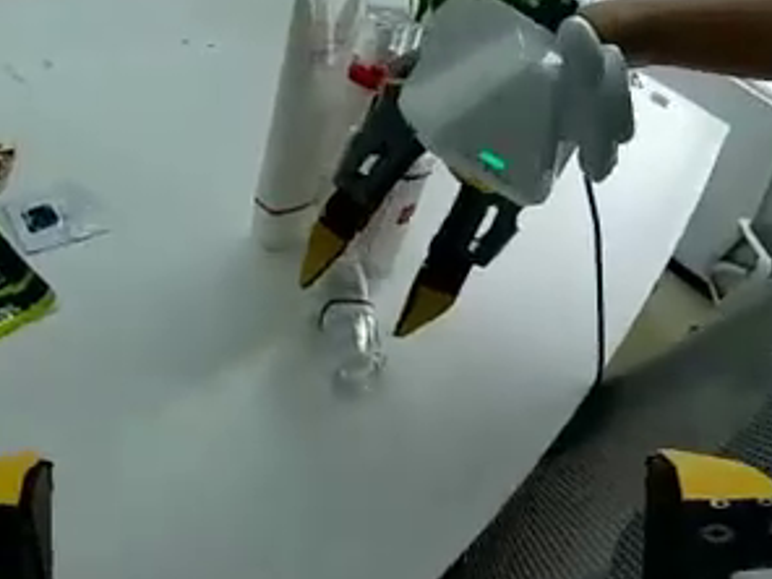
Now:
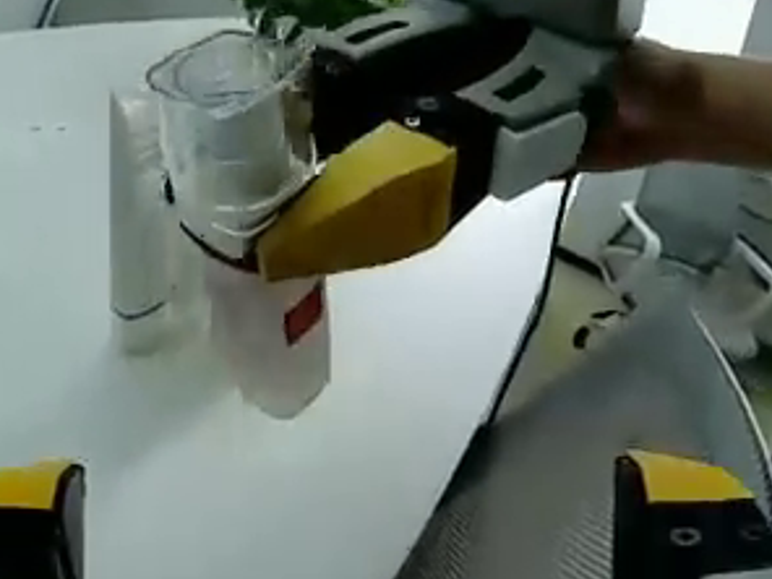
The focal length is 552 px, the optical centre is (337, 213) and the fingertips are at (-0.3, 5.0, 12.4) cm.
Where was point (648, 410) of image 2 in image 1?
[740, 396]
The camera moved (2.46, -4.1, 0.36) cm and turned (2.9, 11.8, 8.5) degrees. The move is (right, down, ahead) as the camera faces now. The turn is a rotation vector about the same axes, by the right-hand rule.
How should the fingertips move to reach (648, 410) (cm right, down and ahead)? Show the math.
Same point in image 1: (740, 396)
Lens distortion: too large to triangulate
Depth by eye ≈ 25.5 cm
Right of the camera ≈ 17.1 cm
Down from the camera ≈ 10.8 cm
From the fingertips = (right, down, depth) − fingertips = (17.1, 10.8, 25.5) − (-0.3, 5.0, 12.4) = (17.4, 5.8, 13.1) cm
If I closed now, would that point be between the fingertips? no
